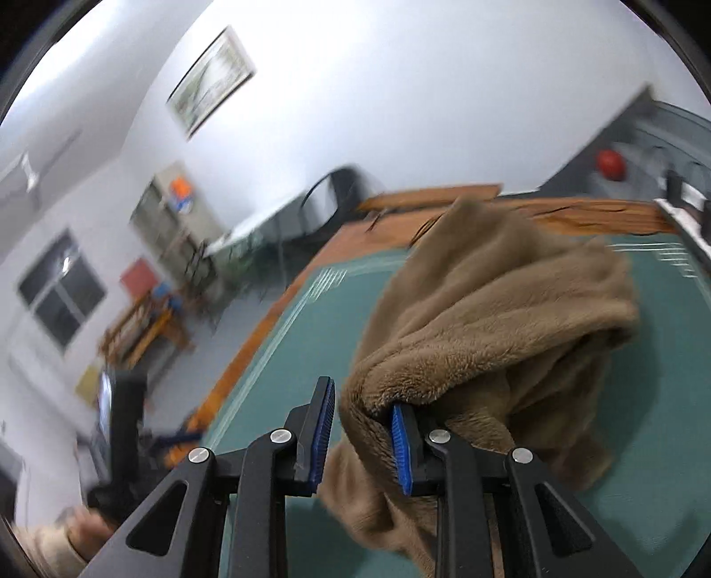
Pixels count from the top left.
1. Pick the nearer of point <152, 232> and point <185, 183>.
point <185, 183>
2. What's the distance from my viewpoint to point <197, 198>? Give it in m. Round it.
2.6 metres
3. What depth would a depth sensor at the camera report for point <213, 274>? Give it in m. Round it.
2.7 metres
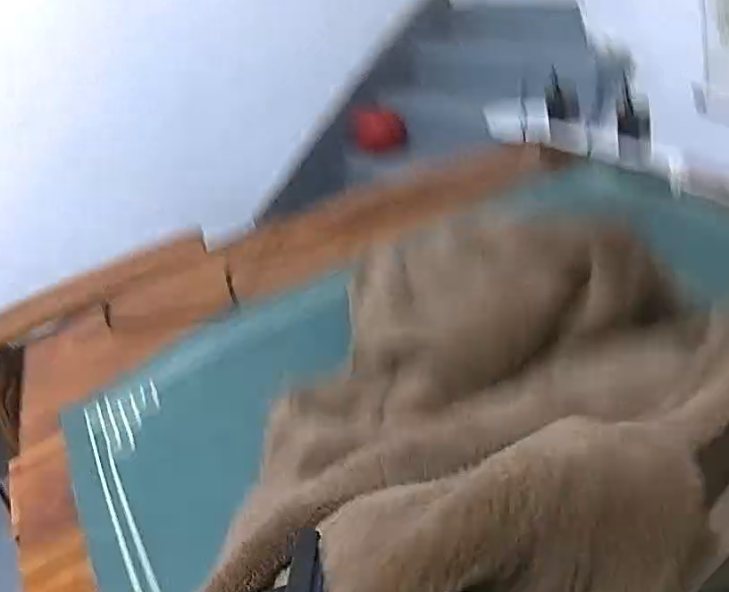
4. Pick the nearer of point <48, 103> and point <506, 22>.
point <48, 103>
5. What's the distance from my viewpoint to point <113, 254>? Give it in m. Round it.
1.7 metres
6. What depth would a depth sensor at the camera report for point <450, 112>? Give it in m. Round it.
1.9 metres
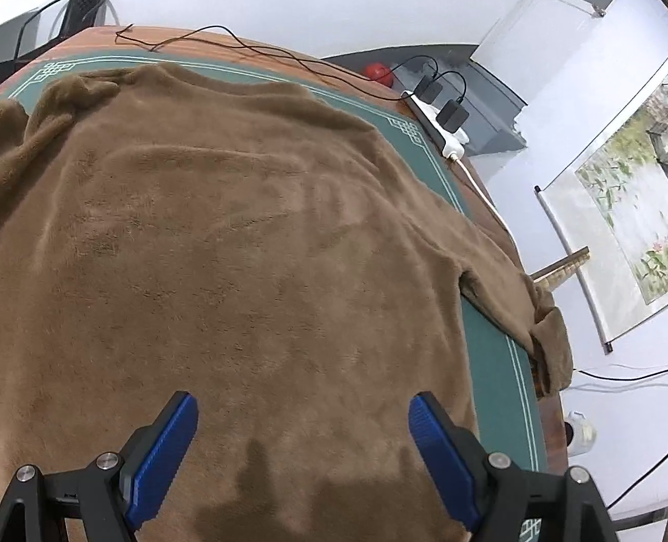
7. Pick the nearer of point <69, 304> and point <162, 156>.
point <69, 304>
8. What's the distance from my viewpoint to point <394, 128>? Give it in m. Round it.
0.5 metres
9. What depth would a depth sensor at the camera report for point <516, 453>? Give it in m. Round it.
0.3 metres
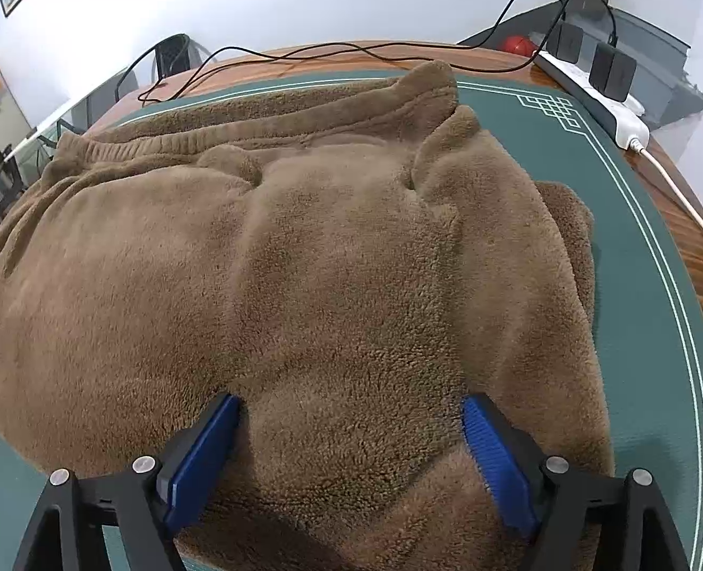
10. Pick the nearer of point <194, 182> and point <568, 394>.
point <568, 394>
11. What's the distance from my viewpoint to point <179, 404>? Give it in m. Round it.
0.1 metres
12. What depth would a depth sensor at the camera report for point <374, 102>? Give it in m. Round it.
0.2 metres
